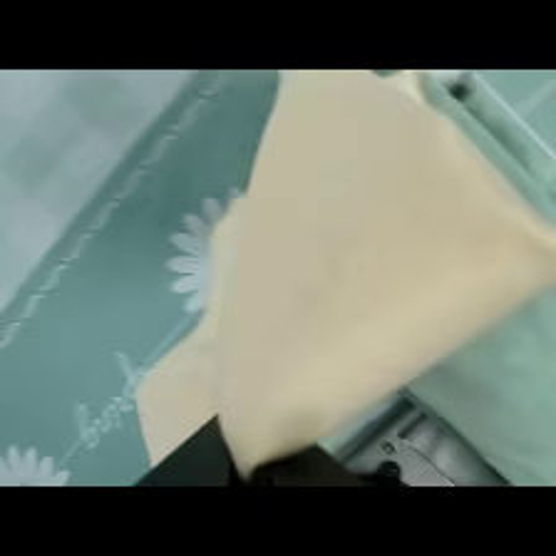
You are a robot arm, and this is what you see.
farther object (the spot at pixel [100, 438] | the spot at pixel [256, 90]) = The spot at pixel [100, 438].
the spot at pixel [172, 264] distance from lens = 499 mm.
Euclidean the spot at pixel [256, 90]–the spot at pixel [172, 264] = 160 mm.
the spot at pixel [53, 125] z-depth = 499 mm.
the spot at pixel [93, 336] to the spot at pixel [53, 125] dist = 191 mm.
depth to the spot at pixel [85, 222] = 507 mm.
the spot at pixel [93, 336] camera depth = 529 mm.
